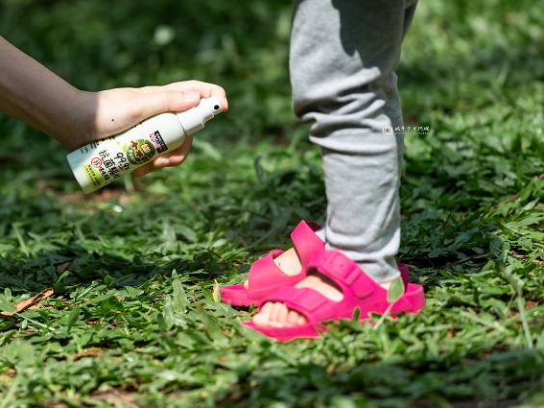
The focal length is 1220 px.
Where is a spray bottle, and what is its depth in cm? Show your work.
Position in the image: (137, 145)
Endpoints: (74, 174), (220, 107)
Apparent span = √((220 - 74)² + (174 - 107)²) = 161 px
True span ≈ 15.2 cm
Distance = focal length · true span / apparent span = 1220 · 15.2 / 161 = 115.2 cm
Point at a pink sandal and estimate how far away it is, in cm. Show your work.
Position in the image: (347, 305)
Endpoints: (244, 323), (420, 286)
Apparent span = √((420 - 244)² + (323 - 286)²) = 180 px
True span ≈ 15.3 cm
Distance = focal length · true span / apparent span = 1220 · 15.3 / 180 = 103.7 cm
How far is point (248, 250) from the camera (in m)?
1.28
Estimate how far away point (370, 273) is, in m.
1.05
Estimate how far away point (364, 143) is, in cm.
103.1
